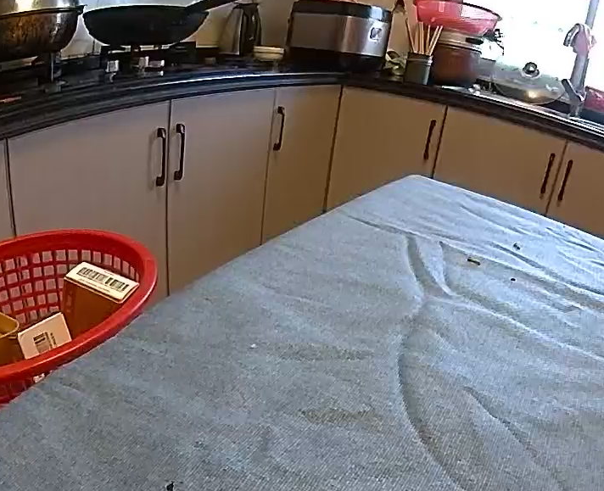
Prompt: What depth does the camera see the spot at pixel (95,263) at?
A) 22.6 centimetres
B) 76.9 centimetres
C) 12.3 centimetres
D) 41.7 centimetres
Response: D

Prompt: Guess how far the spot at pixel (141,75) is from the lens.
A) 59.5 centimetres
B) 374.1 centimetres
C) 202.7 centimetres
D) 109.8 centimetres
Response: D

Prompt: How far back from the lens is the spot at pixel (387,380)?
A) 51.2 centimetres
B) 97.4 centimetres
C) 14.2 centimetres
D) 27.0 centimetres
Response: D

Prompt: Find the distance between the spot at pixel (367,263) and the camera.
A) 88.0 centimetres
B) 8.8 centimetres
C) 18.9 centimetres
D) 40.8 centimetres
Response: D

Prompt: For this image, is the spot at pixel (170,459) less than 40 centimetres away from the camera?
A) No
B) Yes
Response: B

